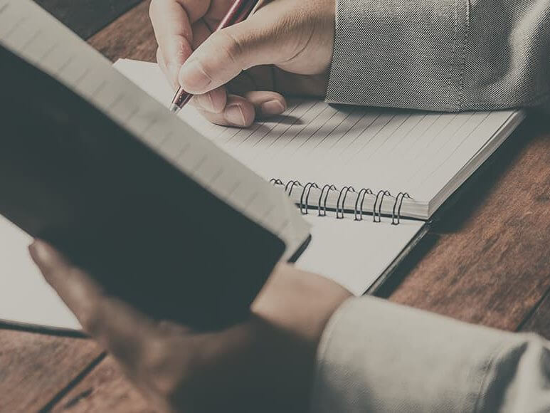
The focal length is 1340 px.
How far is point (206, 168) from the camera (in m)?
0.503
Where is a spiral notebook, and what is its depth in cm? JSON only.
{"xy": [355, 148], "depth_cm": 69.4}
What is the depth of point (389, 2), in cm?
74.4
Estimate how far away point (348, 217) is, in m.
0.642
